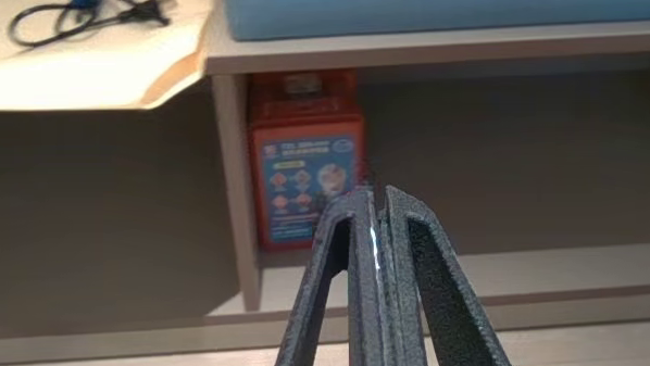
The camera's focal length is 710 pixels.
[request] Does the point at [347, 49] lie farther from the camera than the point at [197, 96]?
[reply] no
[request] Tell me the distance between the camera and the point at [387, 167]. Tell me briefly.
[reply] Looks like 41.7in.
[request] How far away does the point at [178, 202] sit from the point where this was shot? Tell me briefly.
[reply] It's 39.5in away.
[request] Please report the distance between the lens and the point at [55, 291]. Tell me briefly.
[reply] Estimated at 34.8in.
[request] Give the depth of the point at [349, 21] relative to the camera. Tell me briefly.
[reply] The camera is 25.4in from the point at [349, 21].
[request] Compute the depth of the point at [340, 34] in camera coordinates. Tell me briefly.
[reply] 25.7in.
